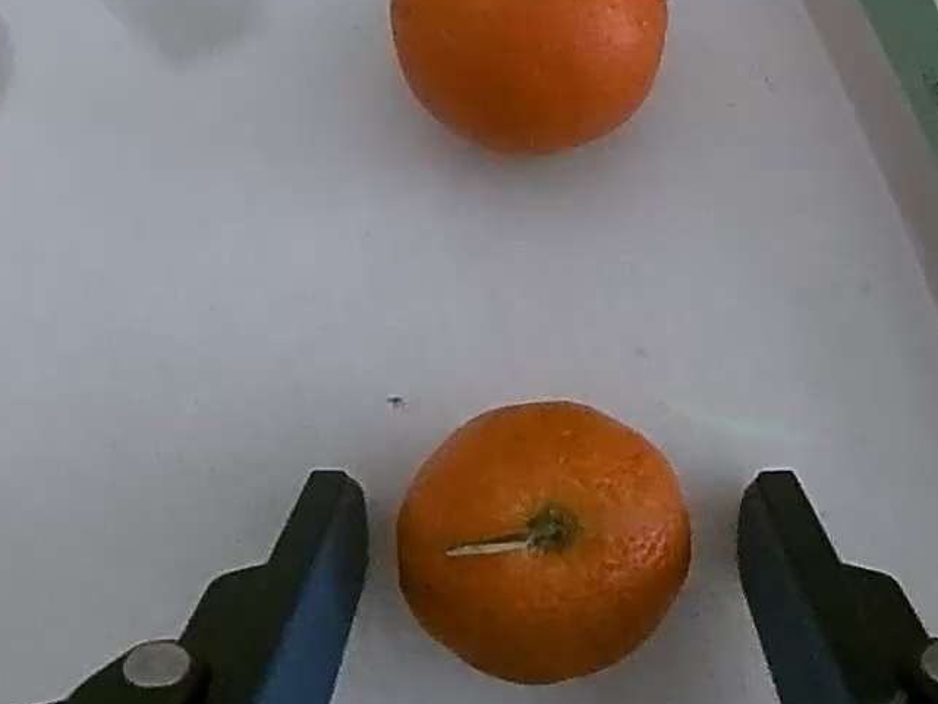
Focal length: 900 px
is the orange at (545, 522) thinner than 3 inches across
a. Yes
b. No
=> a
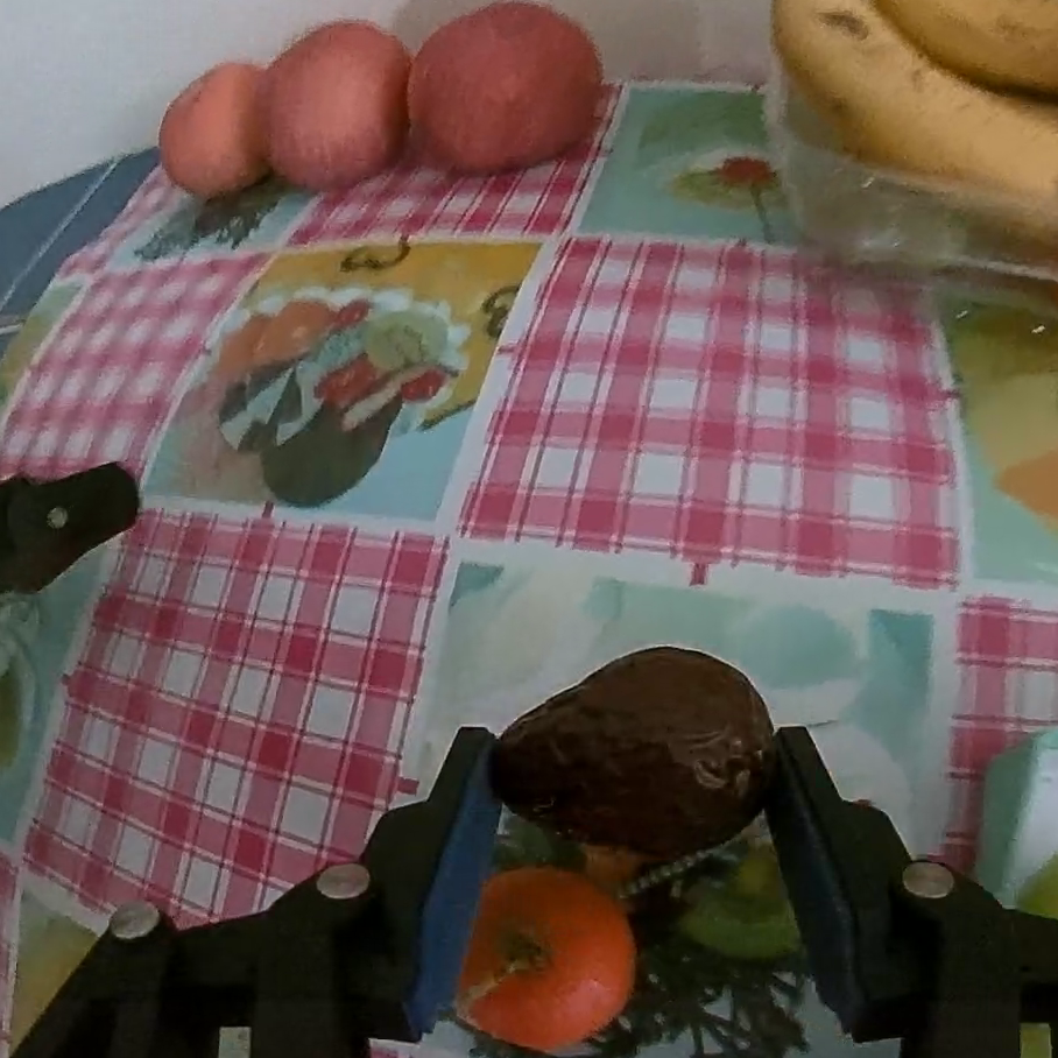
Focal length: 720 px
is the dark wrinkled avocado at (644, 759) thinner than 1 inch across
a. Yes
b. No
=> b
